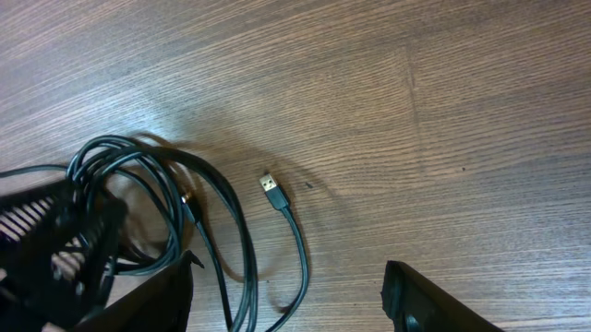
the camera and the spot at pixel x=302, y=186 less than 0.6 metres apart? Answer: Yes.
Is the spot at pixel x=43, y=279 set back farther from the camera than the spot at pixel x=391, y=17? Answer: No.
which is nearer, the spot at pixel x=41, y=118 or the spot at pixel x=501, y=115 Answer: The spot at pixel x=501, y=115.
In this picture, how far from the camera is the spot at pixel x=386, y=31? No need to be exact. Answer: 0.21 metres.
What distance is the spot at pixel x=401, y=103 from the camera at? No need to be exact. Answer: 0.22 metres.
